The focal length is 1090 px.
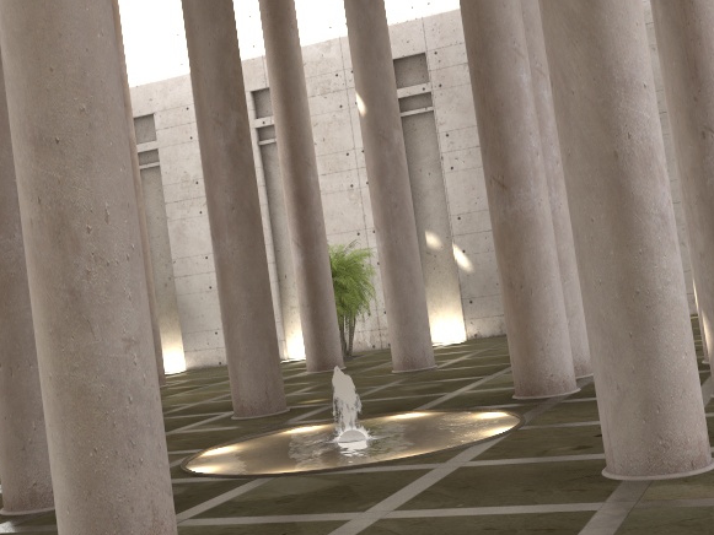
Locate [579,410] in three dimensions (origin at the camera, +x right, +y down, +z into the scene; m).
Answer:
(2.51, 1.62, 12.43)

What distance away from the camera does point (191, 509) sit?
955 centimetres

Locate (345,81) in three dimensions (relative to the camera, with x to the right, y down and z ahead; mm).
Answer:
(-291, -4874, 28349)

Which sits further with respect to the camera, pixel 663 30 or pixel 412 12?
pixel 412 12

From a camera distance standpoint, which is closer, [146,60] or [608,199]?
[608,199]

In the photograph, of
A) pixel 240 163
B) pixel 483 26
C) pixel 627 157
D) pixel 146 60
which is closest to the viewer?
pixel 627 157

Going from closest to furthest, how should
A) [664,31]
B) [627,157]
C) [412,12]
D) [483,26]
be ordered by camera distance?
1. [627,157]
2. [664,31]
3. [483,26]
4. [412,12]

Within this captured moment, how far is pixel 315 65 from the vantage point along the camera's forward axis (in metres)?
28.7

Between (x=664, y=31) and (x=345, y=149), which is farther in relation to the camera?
(x=345, y=149)

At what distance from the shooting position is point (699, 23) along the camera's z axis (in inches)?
461

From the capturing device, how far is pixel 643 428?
27.2ft

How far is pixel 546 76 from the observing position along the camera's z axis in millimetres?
15894

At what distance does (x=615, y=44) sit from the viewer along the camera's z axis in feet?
27.3

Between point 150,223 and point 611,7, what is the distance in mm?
24243

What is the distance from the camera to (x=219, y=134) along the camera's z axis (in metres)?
16.2

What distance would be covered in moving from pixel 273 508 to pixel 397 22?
20.4m

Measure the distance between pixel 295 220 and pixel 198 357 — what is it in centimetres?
856

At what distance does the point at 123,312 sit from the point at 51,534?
2.91m

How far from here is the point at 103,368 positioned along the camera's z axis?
727 centimetres

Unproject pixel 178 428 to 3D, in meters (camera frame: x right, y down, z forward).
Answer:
(-2.62, 2.37, 16.09)

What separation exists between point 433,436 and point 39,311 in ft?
18.7

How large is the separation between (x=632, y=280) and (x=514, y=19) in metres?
6.75

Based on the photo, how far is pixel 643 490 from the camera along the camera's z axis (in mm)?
7948
